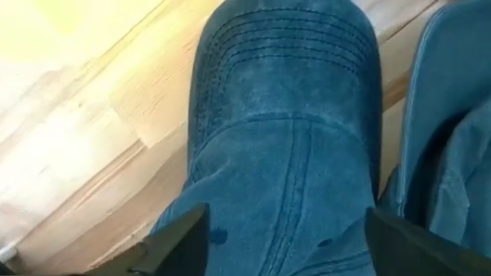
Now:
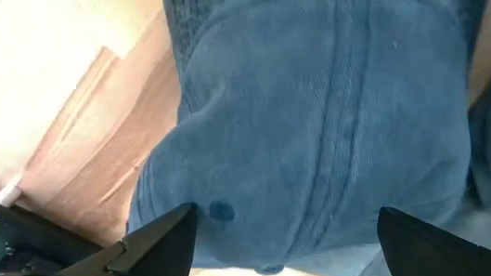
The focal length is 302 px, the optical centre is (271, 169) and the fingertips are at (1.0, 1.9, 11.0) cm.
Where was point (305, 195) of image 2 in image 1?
[274, 225]
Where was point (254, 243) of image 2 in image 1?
[240, 257]
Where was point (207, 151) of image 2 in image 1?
[215, 195]
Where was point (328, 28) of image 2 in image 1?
[289, 135]
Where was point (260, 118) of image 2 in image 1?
[250, 176]
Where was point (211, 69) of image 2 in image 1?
[220, 151]
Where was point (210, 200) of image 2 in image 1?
[213, 225]
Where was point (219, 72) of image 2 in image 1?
[226, 153]
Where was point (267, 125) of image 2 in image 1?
[255, 180]
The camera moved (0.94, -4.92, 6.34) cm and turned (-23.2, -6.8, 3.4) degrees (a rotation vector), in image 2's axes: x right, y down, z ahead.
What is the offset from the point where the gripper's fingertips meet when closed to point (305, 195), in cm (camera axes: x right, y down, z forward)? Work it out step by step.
In image 1: (274, 225)
Lens distortion: small
Corrected for the turn = (274, 225) rotated by (23.2, 6.8, -3.4) degrees = (310, 99)
Shift in y = 99 - 195 = -96 px
Pixels from centre = 99 - 169 = -70 px
Depth = (focal length * move down - pixels from centre * move ahead) / shift = (302 * (-4.92) - (-70) * 6.34) / (-96) = (-1485.84 - (-443.8)) / (-96) = -1042.04 / (-96) = 10.9 cm
Right of the camera = (x - centre x) * depth / focal length = (305 - 271) * 10.9 / 302 = 1.2 cm
Down from the camera = (y - centre y) * depth / focal length = (195 - 169) * 10.9 / 302 = 0.9 cm
Offset = (right, down, depth) - fingertips = (1.2, 0.9, 10.9) - (1.0, 1.9, 11.0) = (0.2, -1.0, -0.1) cm
Between the fingers? yes
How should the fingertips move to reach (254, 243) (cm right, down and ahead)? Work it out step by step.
In image 1: (240, 257)
Lens distortion: small
Corrected for the turn = (240, 257) rotated by (23.2, 6.8, -3.4) degrees = (278, 133)
Shift in y = 133 - 243 = -110 px
Pixels from centre = 133 - 169 = -36 px
Depth = (focal length * move down - pixels from centre * move ahead) / shift = (302 * (-4.92) - (-36) * 6.34) / (-110) = (-1485.84 - (-228.24)) / (-110) = -1257.6 / (-110) = 11.4 cm
Right of the camera = (x - centre x) * depth / focal length = (254 - 271) * 11.4 / 302 = -0.6 cm
Down from the camera = (y - centre y) * depth / focal length = (243 - 169) * 11.4 / 302 = 2.8 cm
Offset = (right, down, depth) - fingertips = (-0.6, 2.8, 11.4) - (1.0, 1.9, 11.0) = (-1.6, 0.9, 0.4) cm
Between the fingers? maybe
